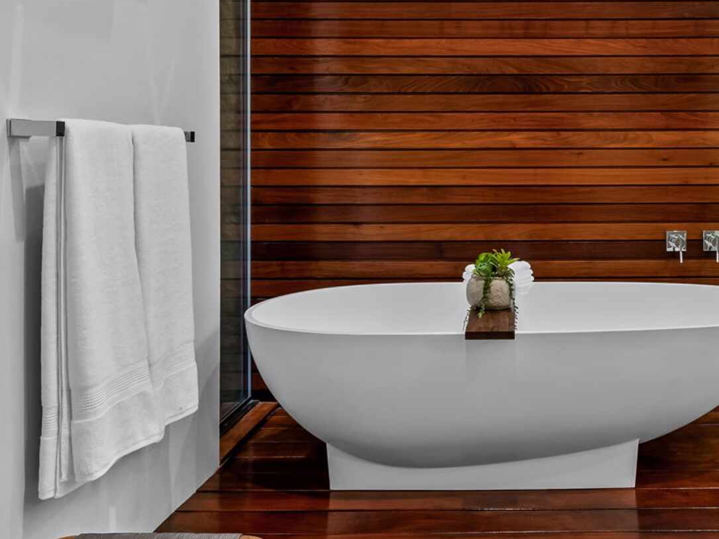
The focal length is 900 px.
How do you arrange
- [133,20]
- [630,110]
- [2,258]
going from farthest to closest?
1. [630,110]
2. [133,20]
3. [2,258]

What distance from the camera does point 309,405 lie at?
2.85m

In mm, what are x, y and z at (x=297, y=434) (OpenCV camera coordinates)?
(-210, 625, 3651)

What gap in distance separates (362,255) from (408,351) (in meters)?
1.43

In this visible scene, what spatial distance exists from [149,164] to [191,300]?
448mm

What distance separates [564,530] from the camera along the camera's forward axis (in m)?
2.59

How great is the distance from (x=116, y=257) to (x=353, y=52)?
6.81 feet

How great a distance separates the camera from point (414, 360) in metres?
2.67

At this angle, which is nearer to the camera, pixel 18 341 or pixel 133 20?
pixel 18 341

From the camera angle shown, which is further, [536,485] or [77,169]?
[536,485]

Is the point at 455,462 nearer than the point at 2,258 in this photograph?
No

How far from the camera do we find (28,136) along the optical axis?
1.99 m

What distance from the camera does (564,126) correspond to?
12.5 feet

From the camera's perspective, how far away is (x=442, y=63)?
12.8 ft

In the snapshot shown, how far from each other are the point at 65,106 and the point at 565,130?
7.43 feet

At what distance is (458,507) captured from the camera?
2.81 metres

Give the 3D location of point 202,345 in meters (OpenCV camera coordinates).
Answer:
(-0.50, 0.24, 3.19)

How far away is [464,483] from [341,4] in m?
2.15

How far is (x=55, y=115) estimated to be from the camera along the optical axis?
2.16 meters

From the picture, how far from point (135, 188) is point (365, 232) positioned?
72.1 inches

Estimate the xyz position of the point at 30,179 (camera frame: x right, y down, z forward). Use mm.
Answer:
(-689, -203, 2081)

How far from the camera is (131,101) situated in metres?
2.56

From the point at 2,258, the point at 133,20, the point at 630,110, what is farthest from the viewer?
the point at 630,110
